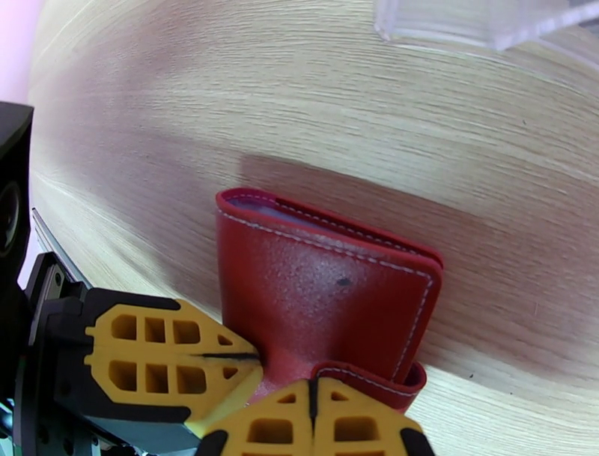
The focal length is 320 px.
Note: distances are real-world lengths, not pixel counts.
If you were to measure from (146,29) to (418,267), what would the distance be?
0.162 metres

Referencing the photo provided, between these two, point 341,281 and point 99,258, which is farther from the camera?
point 99,258

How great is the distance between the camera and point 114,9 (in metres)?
0.125

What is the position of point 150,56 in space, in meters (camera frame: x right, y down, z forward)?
(-0.079, -0.087, 0.119)

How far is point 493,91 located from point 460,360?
83 millimetres

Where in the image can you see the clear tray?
[479, 22]

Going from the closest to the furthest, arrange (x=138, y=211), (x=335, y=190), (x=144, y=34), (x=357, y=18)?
1. (x=357, y=18)
2. (x=335, y=190)
3. (x=144, y=34)
4. (x=138, y=211)

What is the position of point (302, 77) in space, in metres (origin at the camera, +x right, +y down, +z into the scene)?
(-0.003, -0.048, 0.087)

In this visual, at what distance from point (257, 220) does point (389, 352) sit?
0.053 m

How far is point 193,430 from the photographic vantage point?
80 millimetres

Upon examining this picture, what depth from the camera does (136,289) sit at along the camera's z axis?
0.648ft

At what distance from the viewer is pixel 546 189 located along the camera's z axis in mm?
63

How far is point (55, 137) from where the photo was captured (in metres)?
0.230

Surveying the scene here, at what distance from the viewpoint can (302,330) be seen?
9.7cm

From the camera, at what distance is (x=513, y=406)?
0.084m

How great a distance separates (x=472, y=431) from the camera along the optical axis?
0.314 ft

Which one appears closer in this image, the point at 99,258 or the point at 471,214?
the point at 471,214

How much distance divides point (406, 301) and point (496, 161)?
4.3cm
